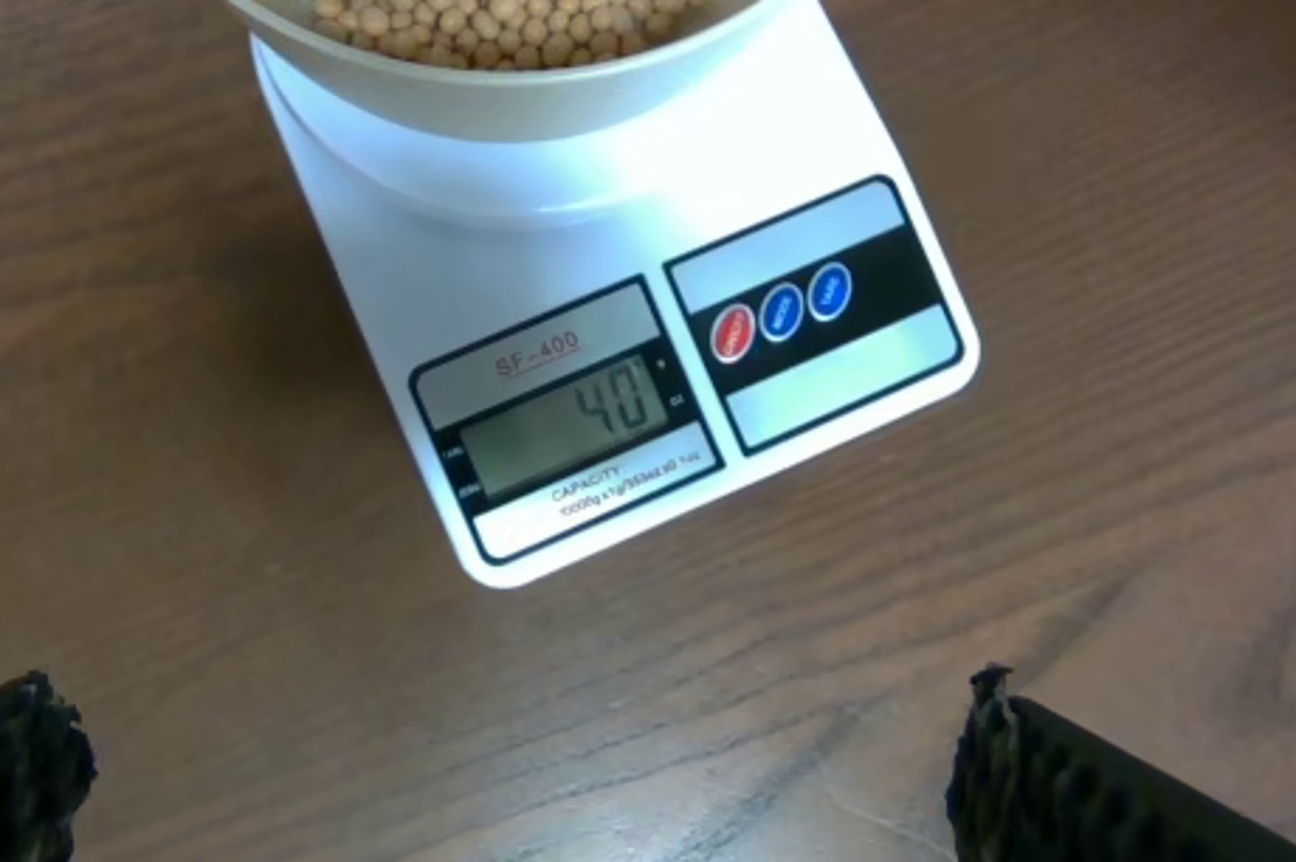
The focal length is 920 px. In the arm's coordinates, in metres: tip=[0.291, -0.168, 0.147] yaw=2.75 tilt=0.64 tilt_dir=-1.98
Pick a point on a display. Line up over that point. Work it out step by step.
Display: pixel (604, 409)
Where the gripper would land: (512, 655)
Gap right in the picture ≈ 0.023 m
Gap up in the picture ≈ 0.065 m
Picture right, in the arm's axes = (cos(yaw), sin(yaw)) = (cos(2.75), sin(2.75)) = (-0.924, 0.382)
Picture up, in the arm's axes = (-sin(yaw), cos(yaw)) = (-0.382, -0.924)
Move = gap right × picture right + gap up × picture up = 0.023 × (-0.924, 0.382) + 0.065 × (-0.382, -0.924) = (-0.046, -0.051) m
New position = tip + move = (0.291, -0.168) + (-0.046, -0.051) = (0.245, -0.219) m
Distance to move = √((-0.046)² + (-0.051)²) = 0.069 m
Lined up already (within 0.02 m)? 0.069 ≥ 0.02, so no
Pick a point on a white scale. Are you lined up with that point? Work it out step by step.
White scale: pixel (660, 308)
Where the gripper would land: (512, 655)
Gap right in the picture ≈ 0.038 m
Gap up in the picture ≈ 0.091 m
Picture right, in the arm's axes = (cos(yaw), sin(yaw)) = (cos(2.75), sin(2.75)) = (-0.924, 0.382)
Picture up, in the arm's axes = (-sin(yaw), cos(yaw)) = (-0.382, -0.924)
Move = gap right × picture right + gap up × picture up = 0.038 × (-0.924, 0.382) + 0.091 × (-0.382, -0.924) = (-0.070, -0.070) m
New position = tip + move = (0.291, -0.168) + (-0.070, -0.070) = (0.221, -0.238) m
Distance to move = √((-0.070)² + (-0.070)²) = 0.099 m
Lined up (within 0.02 m)? 0.099 ≥ 0.02, so no
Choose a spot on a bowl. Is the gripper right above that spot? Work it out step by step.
Bowl: pixel (421, 88)
Where the gripper would land: (512, 655)
Gap right in the picture ≈ -0.019 m
Gap up in the picture ≈ 0.108 m
Picture right, in the arm's axes = (cos(yaw), sin(yaw)) = (cos(2.75), sin(2.75)) = (-0.924, 0.382)
Picture up, in the arm's axes = (-sin(yaw), cos(yaw)) = (-0.382, -0.924)
Move = gap right × picture right + gap up × picture up = -0.019 × (-0.924, 0.382) + 0.108 × (-0.382, -0.924) = (-0.024, -0.107) m
New position = tip + move = (0.291, -0.168) + (-0.024, -0.107) = (0.267, -0.275) m
Distance to move = √((-0.024)² + (-0.107)²) = 0.110 m
Lined up (within 0.02 m)? 0.110 ≥ 0.02, so no
